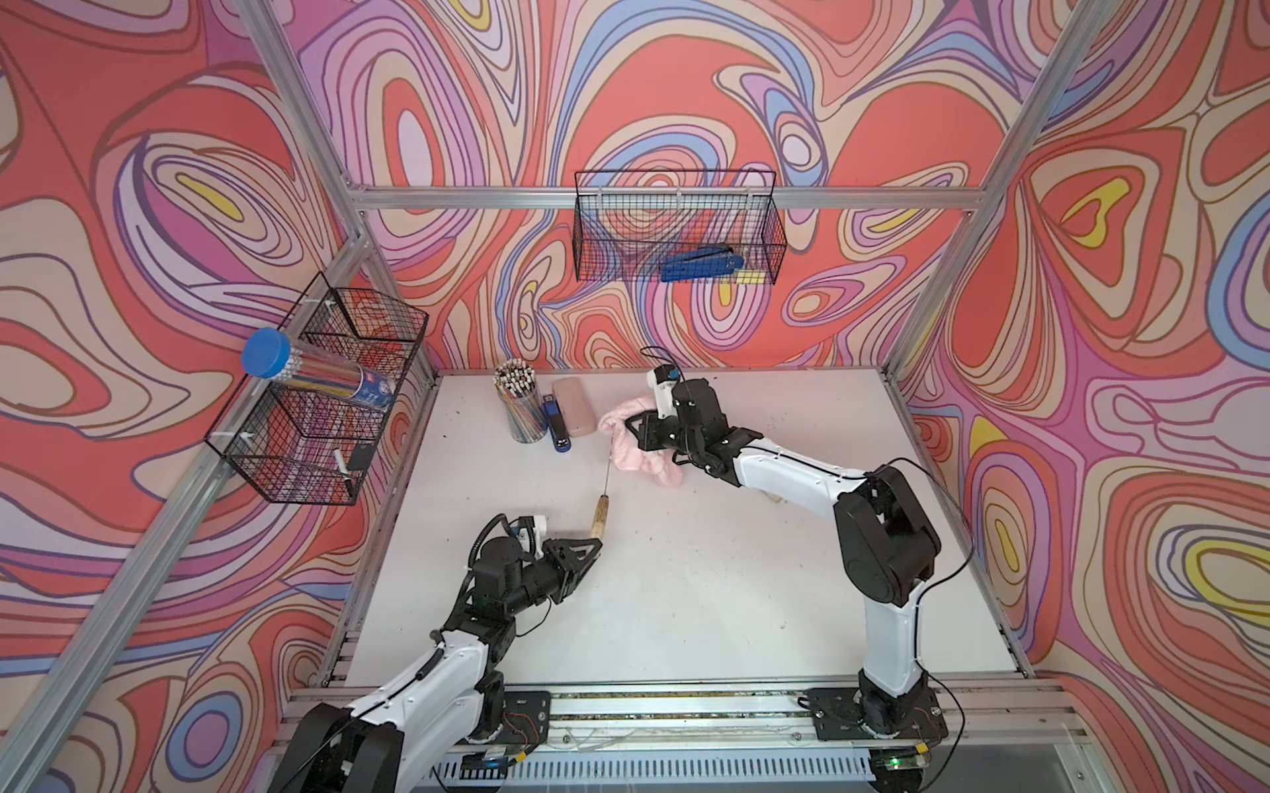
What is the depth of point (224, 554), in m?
0.658
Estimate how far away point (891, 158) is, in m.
0.885
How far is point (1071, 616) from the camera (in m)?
0.747
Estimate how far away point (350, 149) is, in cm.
85.3
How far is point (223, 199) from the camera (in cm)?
65.4
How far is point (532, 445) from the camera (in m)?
1.089
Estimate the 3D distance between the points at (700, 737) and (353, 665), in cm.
58.0
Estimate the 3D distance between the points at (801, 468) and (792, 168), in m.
0.608
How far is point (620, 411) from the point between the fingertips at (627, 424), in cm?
3.4
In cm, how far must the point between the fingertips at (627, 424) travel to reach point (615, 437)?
3.5
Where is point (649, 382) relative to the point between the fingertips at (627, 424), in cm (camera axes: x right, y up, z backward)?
4.1, 7.4, 6.8
